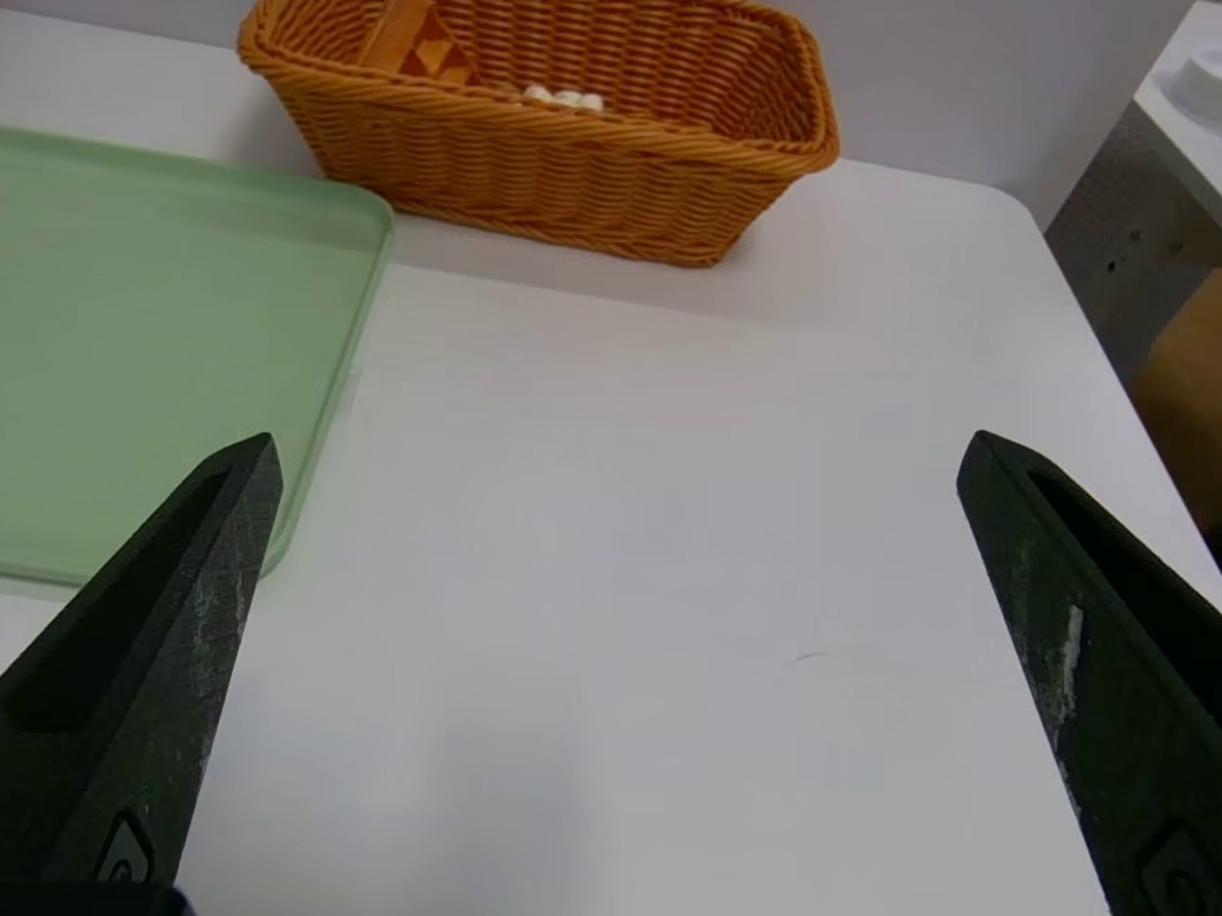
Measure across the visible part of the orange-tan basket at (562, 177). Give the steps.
Physical size: about 26.6 cm
Edge pixels: (301, 133), (838, 133)
Size in pixels = 838 - 301 = 537 px
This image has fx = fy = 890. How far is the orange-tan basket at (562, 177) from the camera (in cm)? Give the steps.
Distance = focal length * physical size / size in pixels = 890 * 26.6 / 537 = 44.1 cm
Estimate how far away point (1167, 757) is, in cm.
7.6
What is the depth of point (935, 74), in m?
0.553
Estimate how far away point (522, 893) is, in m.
0.265
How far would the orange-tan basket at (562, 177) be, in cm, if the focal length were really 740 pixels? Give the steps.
Distance = focal length * physical size / size in pixels = 740 * 26.6 / 537 = 36.7 cm
